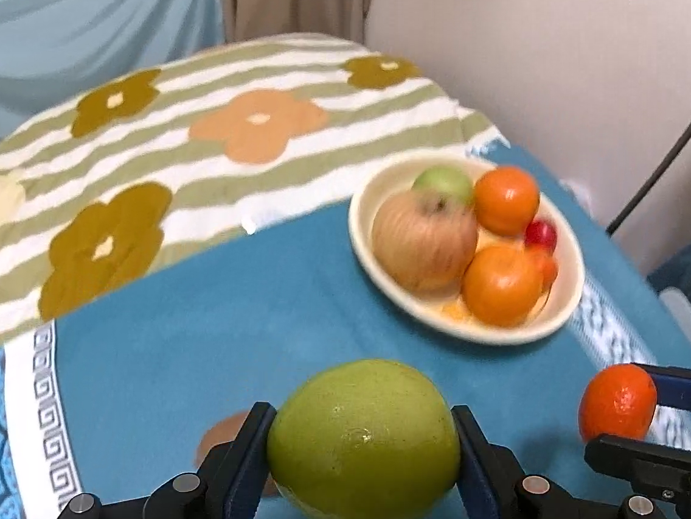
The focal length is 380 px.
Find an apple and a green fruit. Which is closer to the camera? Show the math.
Apple: pixel (424, 233), depth ~ 22.4 cm
Green fruit: pixel (363, 447), depth ~ 8.4 cm
Comparison: 8.4 < 22.4
Closer: green fruit
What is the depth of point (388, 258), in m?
0.24
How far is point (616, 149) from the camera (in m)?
0.65
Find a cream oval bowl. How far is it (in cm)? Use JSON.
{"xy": [396, 177], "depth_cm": 31.7}
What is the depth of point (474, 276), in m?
0.25
